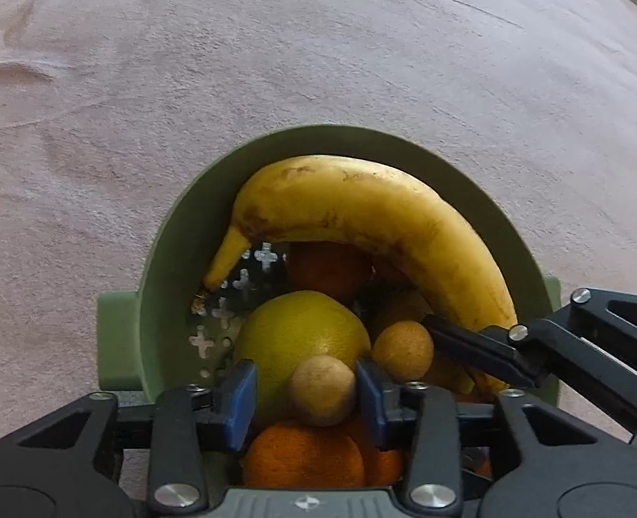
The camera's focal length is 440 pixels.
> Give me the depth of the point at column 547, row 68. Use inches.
18.4 inches.
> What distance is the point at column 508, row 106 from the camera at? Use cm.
39.0 centimetres.
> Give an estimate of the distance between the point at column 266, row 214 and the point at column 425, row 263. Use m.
0.070 metres.
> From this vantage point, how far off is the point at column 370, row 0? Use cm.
42.2 centimetres.
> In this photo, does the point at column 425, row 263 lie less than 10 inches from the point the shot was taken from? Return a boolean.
True
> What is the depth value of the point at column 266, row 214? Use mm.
184 millimetres.
